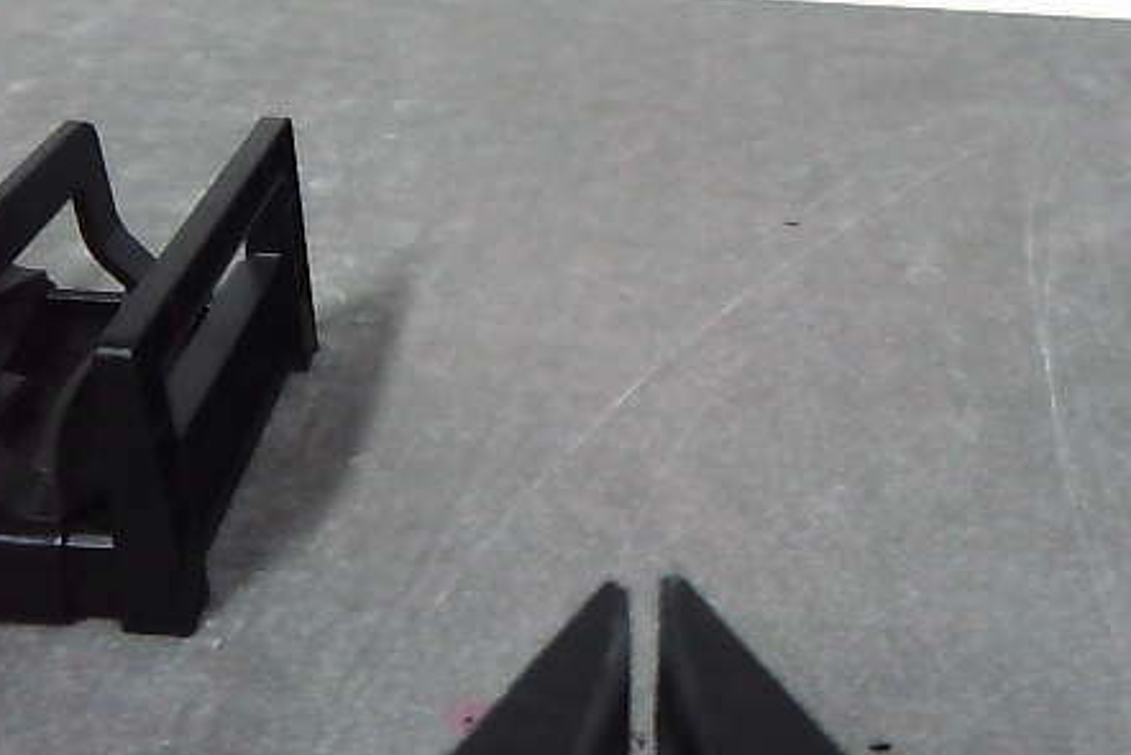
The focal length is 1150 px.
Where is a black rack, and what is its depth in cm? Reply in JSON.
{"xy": [24, 446], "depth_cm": 27.7}
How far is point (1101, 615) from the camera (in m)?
0.289
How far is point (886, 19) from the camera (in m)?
0.684
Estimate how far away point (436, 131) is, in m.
0.505
